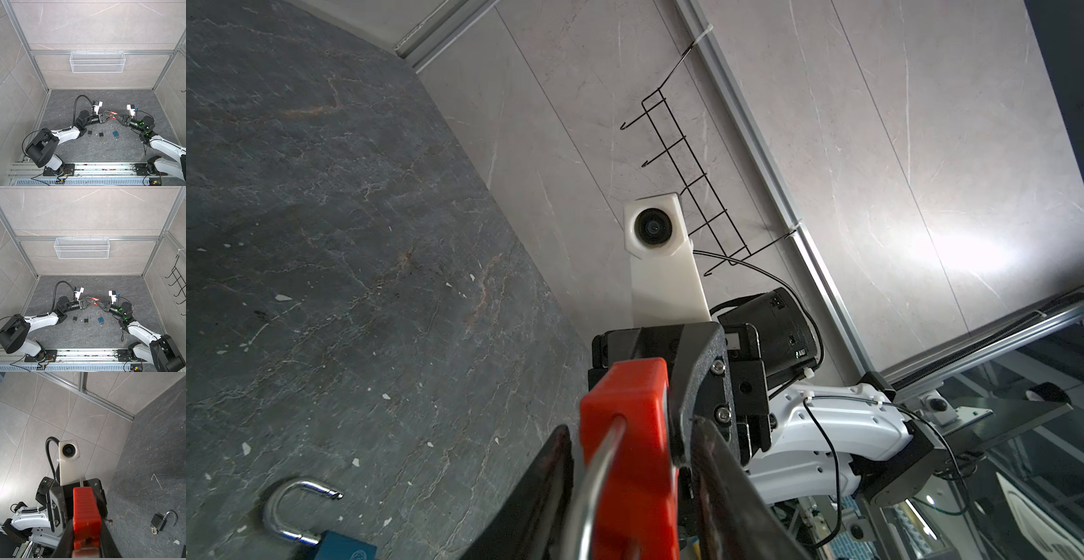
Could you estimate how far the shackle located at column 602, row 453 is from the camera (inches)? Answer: 3 inches.
